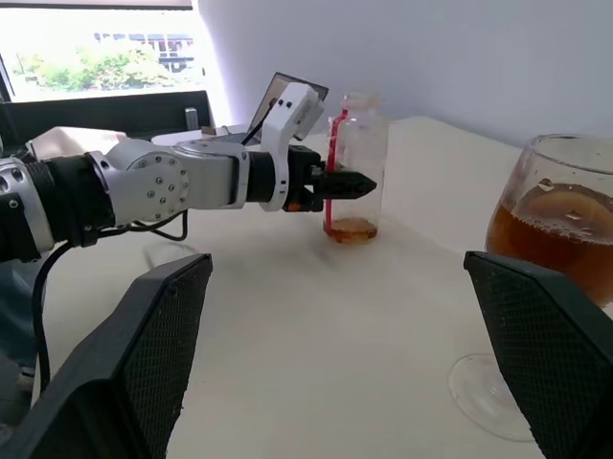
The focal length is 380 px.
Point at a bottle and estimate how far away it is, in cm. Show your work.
Position in the image: (358, 131)
Edge pixels: (348, 244), (362, 94)
Size in the image = sqrt((362 - 348)^2 + (244 - 94)^2) = 151 px
Physical size ≈ 15.5 cm
Depth = focal length * physical size / size in the image = 380 * 15.5 / 151 = 39.0 cm
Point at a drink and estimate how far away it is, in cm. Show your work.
Position in the image: (350, 231)
Edge pixels: (326, 230), (376, 230)
Size in the image = 376 - 326 = 50 px
Physical size ≈ 5.6 cm
Depth = focal length * physical size / size in the image = 380 * 5.6 / 50 = 42.6 cm
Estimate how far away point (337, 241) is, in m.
0.42
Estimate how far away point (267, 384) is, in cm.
26.4
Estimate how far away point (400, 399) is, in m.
0.25
